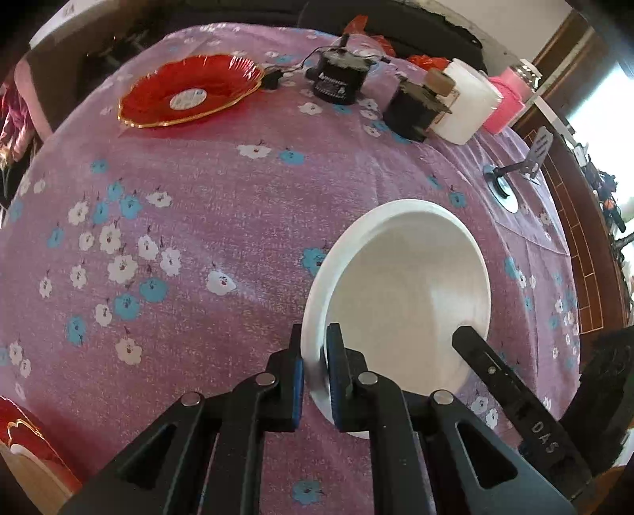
nearer the camera? the spot at pixel (167, 239) or the spot at pixel (149, 391)
Closer: the spot at pixel (149, 391)
What is the distance between the camera and the spot at pixel (199, 151) (m)? Round it.
Maybe 0.18 meters.
What is the depth value of the spot at pixel (129, 180) (m)? Round it.
Estimated at 0.15 meters.
So is the spot at pixel (272, 322) further from the camera than 0.2 meters, would you say? (yes/no)
No
what depth is the spot at pixel (453, 267) at
(in m) Round it.
Its depth is about 0.14 meters.
From the camera, how far is the spot at pixel (352, 425) (m)? Round it.
Close to 0.07 meters.
